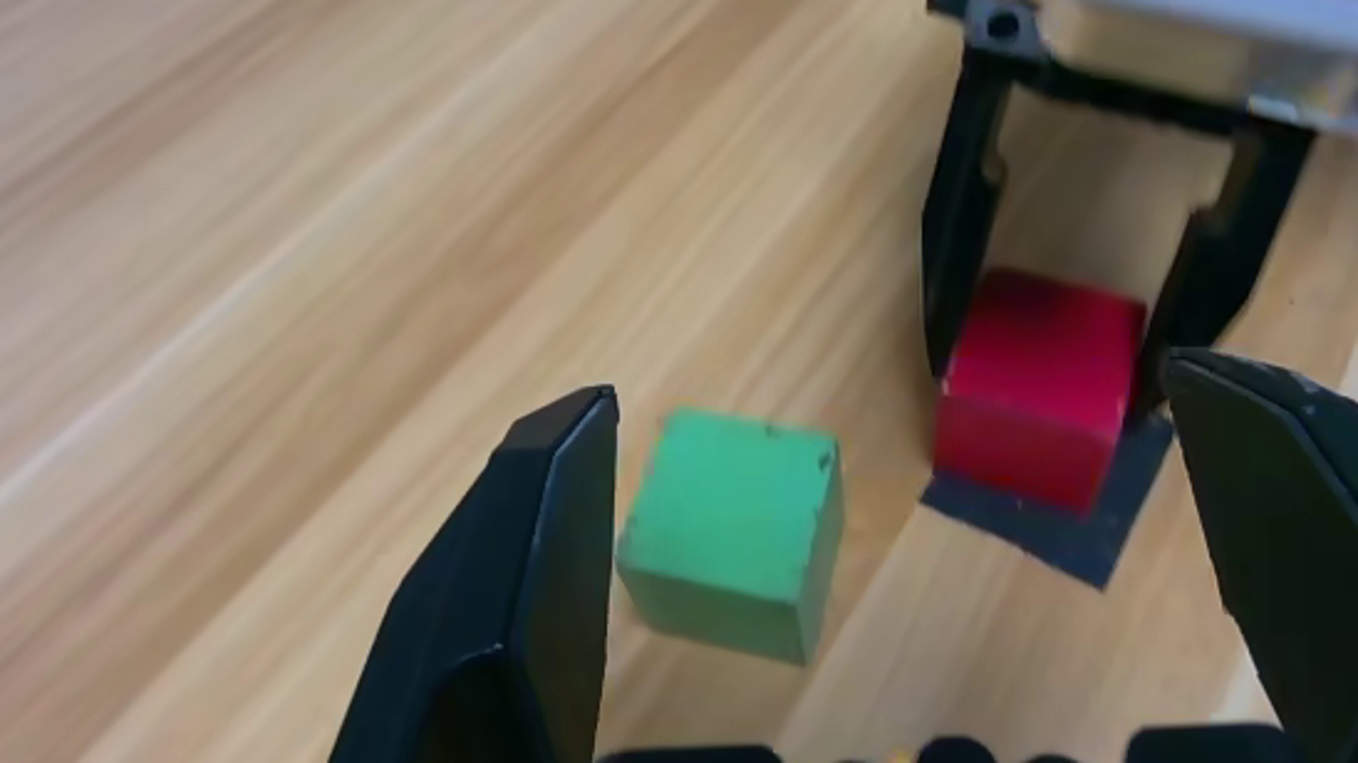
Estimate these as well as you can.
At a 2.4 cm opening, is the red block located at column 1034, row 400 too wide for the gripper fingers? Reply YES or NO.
YES
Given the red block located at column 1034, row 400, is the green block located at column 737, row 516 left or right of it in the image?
left
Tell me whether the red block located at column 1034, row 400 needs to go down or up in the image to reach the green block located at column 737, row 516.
down
